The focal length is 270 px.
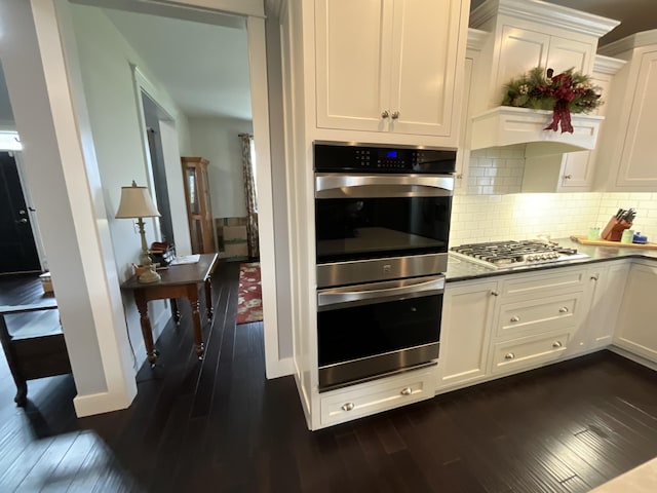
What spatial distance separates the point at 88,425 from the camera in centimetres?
165

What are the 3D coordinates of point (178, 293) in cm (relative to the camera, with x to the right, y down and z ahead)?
(-114, 35, 206)

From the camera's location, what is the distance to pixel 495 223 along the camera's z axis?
7.92ft

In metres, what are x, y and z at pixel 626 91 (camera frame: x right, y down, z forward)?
(2.40, -1.24, 2.19)

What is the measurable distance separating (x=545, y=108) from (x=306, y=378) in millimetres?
2310

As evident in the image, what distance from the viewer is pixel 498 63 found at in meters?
1.79

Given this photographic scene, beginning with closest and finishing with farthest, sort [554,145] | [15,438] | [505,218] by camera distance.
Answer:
1. [15,438]
2. [554,145]
3. [505,218]

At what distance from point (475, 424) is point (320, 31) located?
228cm

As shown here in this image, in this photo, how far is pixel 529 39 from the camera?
1.80 m

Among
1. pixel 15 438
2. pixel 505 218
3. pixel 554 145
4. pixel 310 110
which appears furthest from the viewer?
pixel 505 218

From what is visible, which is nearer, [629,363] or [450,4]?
[450,4]

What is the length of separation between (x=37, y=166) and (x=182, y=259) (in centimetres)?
127

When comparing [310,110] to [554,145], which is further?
[554,145]

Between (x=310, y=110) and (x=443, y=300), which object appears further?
(x=443, y=300)

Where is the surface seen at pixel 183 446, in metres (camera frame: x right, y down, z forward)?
(-0.82, 1.13, 1.54)

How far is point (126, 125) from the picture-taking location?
2273mm

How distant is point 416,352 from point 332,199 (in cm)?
108

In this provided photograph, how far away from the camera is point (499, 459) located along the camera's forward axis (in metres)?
1.46

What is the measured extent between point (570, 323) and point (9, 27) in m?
3.85

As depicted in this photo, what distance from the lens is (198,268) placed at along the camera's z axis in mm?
2324

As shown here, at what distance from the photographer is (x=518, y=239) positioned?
8.28ft

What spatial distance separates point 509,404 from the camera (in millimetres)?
1830

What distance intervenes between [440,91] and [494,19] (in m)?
0.90
